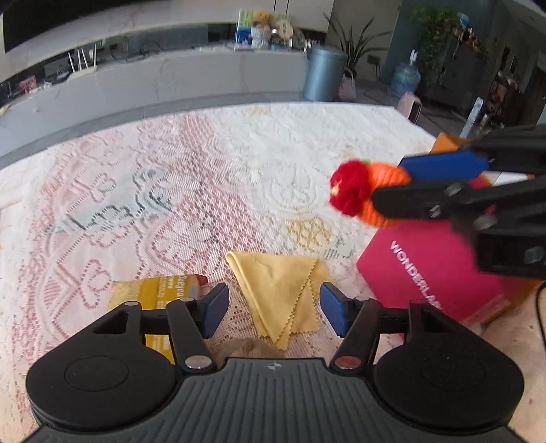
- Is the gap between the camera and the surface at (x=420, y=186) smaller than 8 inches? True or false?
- True
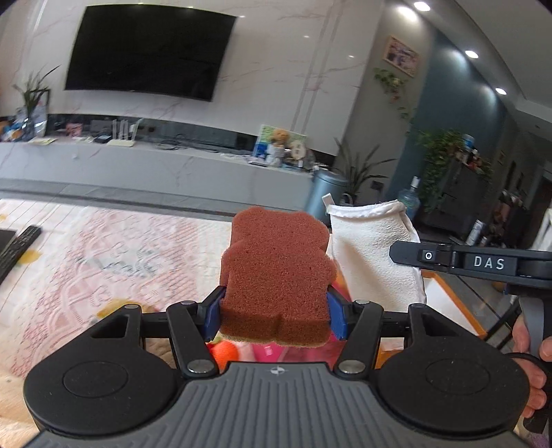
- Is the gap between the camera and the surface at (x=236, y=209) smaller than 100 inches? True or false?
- True
